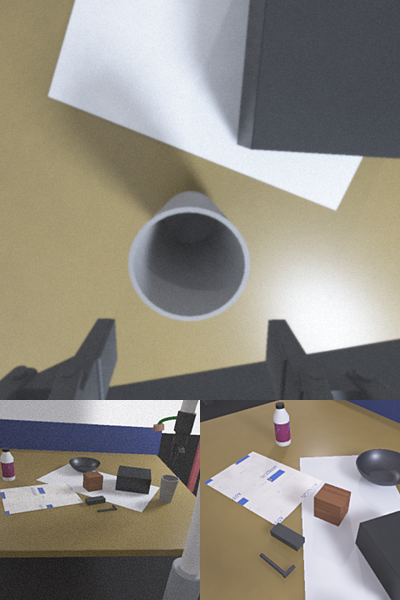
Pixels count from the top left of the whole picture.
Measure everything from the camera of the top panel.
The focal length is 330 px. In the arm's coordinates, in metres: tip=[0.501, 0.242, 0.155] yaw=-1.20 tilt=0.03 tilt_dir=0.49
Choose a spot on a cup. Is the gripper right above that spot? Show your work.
Cup: at (189, 259)
Where the gripper would land: (192, 222)
Error right in the image ≈ -0.002 m
Error up in the image ≈ -0.023 m
Image right, in the arm's axes = (cos(yaw), sin(yaw)) = (cos(-1.20), sin(-1.20)) = (0.362, -0.932)
Image up, in the arm's axes = (-sin(yaw), cos(yaw)) = (0.932, 0.362)
Move = error right · image right + error up · image up = -0.002 · (0.362, -0.932) + (-0.023) · (0.932, 0.362) = (-0.022, -0.006) m
Goal = tip + move = (0.501, 0.242) + (-0.022, -0.006) = (0.479, 0.236) m
Distance to move = √((-0.022)² + (-0.006)²) = 0.023 m
Lined up (within 0.02 m)? 0.023 ≥ 0.02, so no
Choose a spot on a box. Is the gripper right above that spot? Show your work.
Box: at (350, 78)
Where the gripper would land: (192, 222)
Error right in the image ≈ 0.098 m
Error up in the image ≈ 0.114 m
Image right, in the arm's axes = (cos(yaw), sin(yaw)) = (cos(-1.20), sin(-1.20)) = (0.362, -0.932)
Image up, in the arm's axes = (-sin(yaw), cos(yaw)) = (0.932, 0.362)
Move = error right · image right + error up · image up = 0.098 · (0.362, -0.932) + 0.114 · (0.932, 0.362) = (0.142, -0.050) m
Goal = tip + move = (0.501, 0.242) + (0.142, -0.050) = (0.643, 0.192) m
Distance to move = √(0.142² + (-0.050)²) = 0.151 m
Lined up (within 0.02 m)? 0.151 ≥ 0.02, so no
